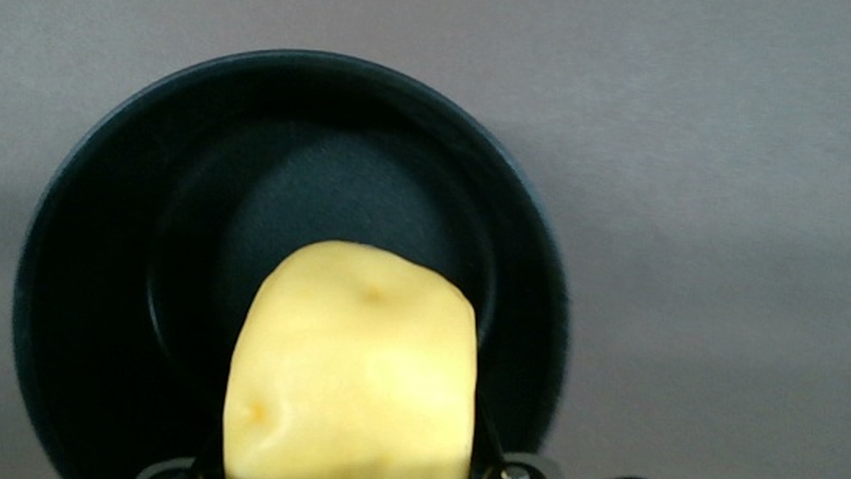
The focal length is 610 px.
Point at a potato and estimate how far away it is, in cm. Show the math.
Location: (349, 406)
Edge pixels: (224, 408), (473, 408)
Apparent size = 473 − 224 = 249 px
Actual size ≈ 5.1 cm
Depth = focal length × actual size / apparent size = 610 × 5.1 / 249 = 12.5 cm
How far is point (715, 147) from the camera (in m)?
0.266
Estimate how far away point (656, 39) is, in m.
0.263
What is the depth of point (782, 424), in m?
0.271
